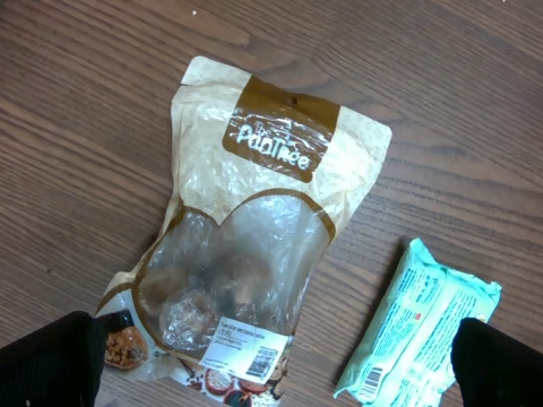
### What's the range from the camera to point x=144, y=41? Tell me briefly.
Roughly 0.266 m from the viewpoint.

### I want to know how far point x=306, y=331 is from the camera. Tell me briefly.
Close to 0.276 m.

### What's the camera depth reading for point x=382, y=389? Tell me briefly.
About 0.263 m.

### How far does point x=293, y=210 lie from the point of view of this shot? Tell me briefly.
Point x=293, y=210 sits about 0.255 m away.

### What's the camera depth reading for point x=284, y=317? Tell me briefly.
Maybe 0.246 m.

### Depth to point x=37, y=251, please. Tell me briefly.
0.262 m, roughly.

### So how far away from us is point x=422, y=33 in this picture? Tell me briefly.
Roughly 0.280 m.

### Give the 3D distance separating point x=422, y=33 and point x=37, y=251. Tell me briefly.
About 0.328 m, straight-line.

